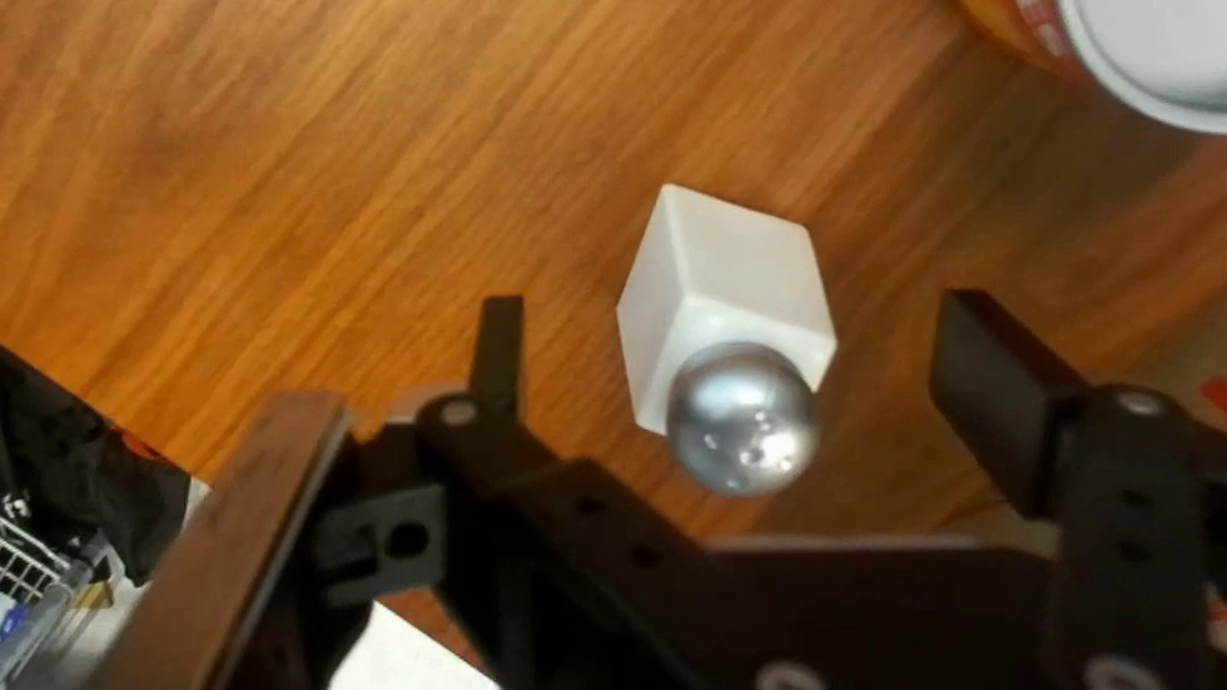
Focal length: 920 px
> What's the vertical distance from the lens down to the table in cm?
20.2 cm
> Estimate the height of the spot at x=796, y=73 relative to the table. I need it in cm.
0.0 cm
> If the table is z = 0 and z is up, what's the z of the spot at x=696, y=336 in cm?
5.9 cm
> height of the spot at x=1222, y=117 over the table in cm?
5.4 cm
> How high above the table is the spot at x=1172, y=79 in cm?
5.1 cm
